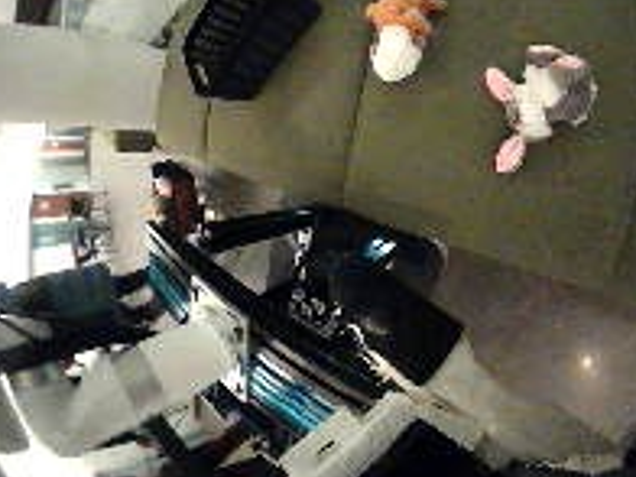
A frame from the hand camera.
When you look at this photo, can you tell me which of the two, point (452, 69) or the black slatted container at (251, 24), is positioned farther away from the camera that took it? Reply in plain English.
Of the two, point (452, 69) and the black slatted container at (251, 24), the farther is the black slatted container at (251, 24).
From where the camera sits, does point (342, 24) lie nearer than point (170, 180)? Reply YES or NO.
YES
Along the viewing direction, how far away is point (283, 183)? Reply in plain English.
Point (283, 183) sits 59.4 cm from the camera.
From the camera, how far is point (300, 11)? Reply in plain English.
The depth at point (300, 11) is 38.0 cm.
